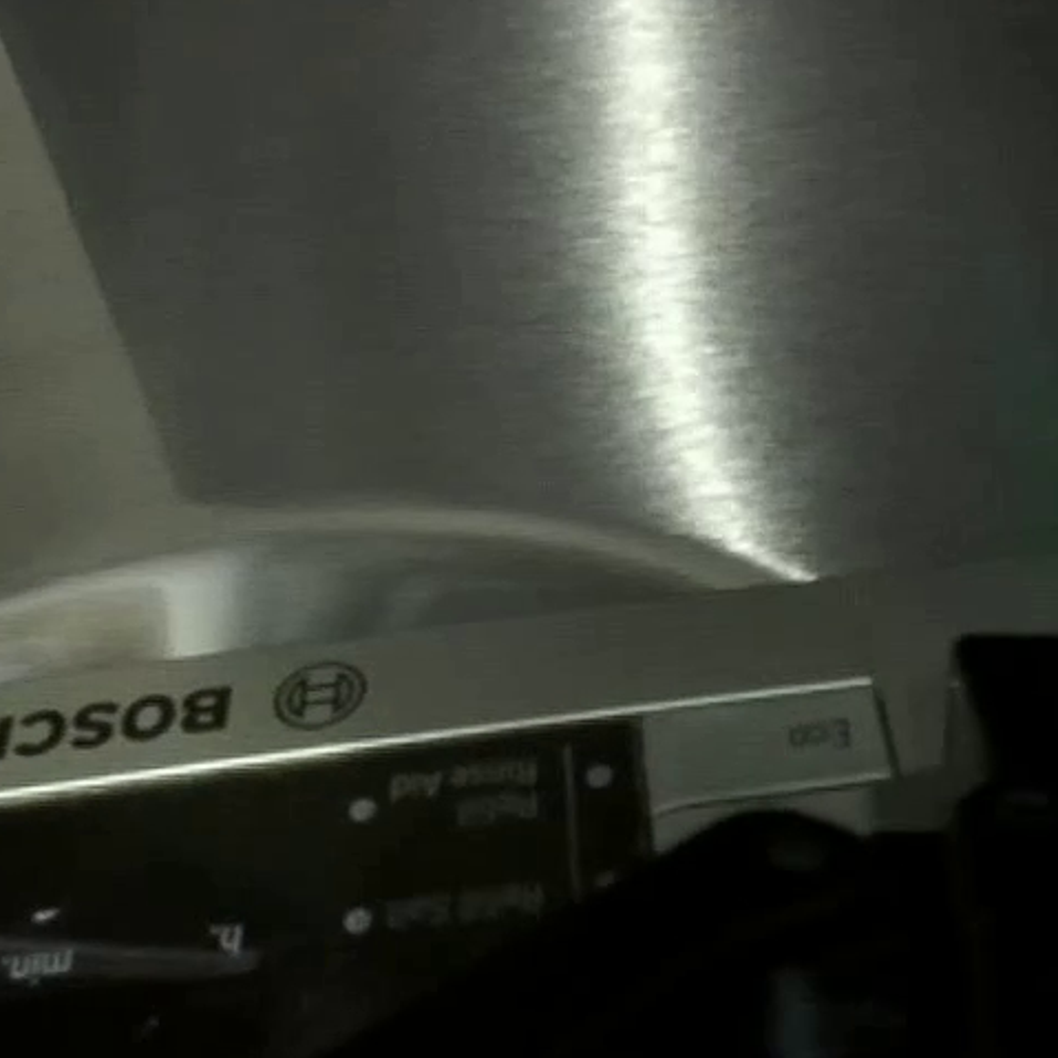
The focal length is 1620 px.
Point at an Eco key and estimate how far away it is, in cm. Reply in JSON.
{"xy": [769, 741], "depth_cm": 19.6}
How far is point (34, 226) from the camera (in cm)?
34.7
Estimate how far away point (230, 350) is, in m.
0.304
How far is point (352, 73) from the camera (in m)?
0.397
